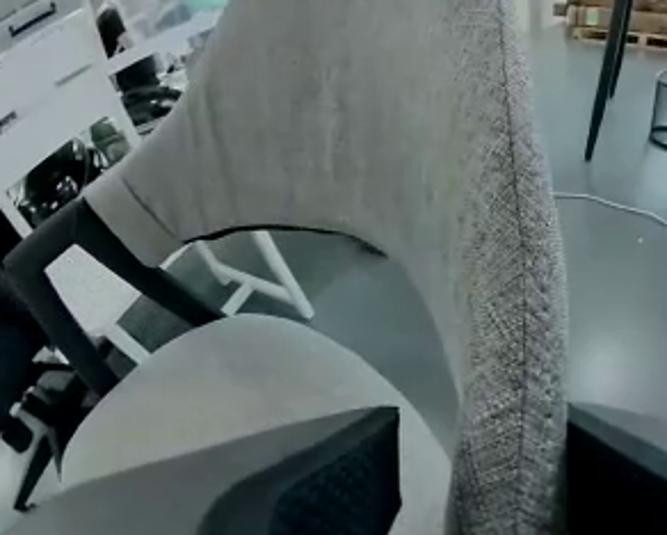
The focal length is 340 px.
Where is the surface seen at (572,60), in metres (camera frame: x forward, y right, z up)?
(1.645, 1.484, 1.402)

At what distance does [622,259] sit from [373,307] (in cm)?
70.4

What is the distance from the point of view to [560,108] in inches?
50.62

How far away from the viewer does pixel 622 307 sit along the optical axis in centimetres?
62.8

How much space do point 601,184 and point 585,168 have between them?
11.5 centimetres

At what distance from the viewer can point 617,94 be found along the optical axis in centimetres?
121.3

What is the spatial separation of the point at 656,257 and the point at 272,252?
1005mm

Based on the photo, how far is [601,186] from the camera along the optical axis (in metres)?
0.881

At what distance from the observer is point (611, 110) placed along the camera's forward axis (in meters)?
1.143

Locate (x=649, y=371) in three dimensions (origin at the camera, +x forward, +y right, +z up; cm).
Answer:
(51.8, 64.9, -25.3)

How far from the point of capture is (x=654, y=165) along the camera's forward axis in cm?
83.5

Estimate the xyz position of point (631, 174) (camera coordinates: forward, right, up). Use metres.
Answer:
(0.855, 1.007, 0.318)

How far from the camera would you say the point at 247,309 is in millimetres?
1086

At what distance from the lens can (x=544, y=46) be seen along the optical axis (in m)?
1.936

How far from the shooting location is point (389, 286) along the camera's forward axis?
96.3 centimetres
